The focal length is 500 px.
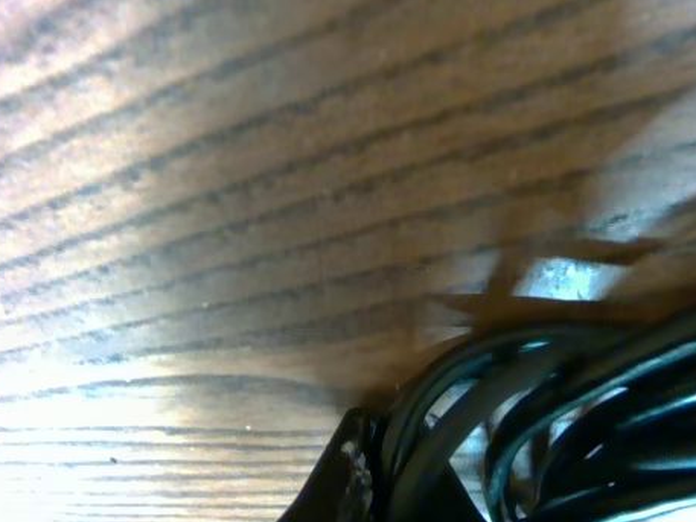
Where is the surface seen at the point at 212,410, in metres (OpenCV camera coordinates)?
(-0.028, 0.031, 0.105)

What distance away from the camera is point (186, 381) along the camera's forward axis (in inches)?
4.01

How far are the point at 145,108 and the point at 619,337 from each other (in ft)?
0.25

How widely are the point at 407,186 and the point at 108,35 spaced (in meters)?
0.04

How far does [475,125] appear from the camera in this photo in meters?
0.06

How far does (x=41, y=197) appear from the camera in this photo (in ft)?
0.28

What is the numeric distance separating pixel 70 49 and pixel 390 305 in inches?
2.29

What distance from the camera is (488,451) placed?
0.09 meters

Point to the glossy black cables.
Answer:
[638, 429]

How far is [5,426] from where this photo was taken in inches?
4.90

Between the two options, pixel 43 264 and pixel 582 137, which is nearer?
pixel 582 137

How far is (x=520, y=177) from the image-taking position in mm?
65

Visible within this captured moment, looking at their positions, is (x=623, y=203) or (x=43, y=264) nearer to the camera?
(x=623, y=203)

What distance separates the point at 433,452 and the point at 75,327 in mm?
72

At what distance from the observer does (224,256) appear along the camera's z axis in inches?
3.28

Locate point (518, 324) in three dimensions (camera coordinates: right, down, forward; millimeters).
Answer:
(27, 10, 77)

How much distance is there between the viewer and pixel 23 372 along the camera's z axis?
11.1 cm
